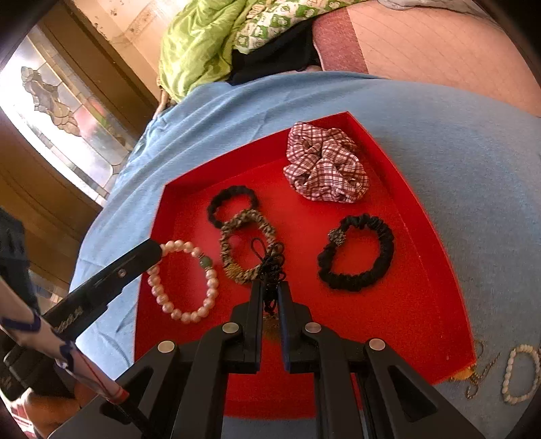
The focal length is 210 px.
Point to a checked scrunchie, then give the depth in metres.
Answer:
(326, 165), 0.148 metres

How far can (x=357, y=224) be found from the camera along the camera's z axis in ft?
0.462

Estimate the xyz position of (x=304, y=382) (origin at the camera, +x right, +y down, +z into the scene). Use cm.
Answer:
(2.5, 9.7, 10.8)

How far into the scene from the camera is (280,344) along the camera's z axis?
12.9 centimetres

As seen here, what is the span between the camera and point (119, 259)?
4.57 inches

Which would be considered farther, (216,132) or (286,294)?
(216,132)

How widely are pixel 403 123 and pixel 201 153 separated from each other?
29.7 cm

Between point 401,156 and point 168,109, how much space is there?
668 millimetres

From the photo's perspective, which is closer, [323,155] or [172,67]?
[323,155]

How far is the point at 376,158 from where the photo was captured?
0.505 ft

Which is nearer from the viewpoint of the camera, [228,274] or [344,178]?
[344,178]

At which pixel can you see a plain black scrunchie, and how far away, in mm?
(232, 203), 217 mm

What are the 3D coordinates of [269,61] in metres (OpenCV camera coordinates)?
(0.008, -0.421, 0.382)

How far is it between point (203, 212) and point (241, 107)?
0.243 meters

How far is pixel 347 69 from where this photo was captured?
0.310 metres

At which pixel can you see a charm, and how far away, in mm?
(358, 253), 139 mm

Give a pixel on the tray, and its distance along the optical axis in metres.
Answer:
[389,321], 0.108 metres

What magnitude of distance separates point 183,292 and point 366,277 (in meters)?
0.159

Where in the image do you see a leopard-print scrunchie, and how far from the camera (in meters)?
[245, 250], 0.180 meters

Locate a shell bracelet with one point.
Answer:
(521,373)

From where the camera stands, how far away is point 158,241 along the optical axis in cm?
20.5

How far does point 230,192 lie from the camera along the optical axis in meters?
0.218

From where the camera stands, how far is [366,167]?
0.174 metres
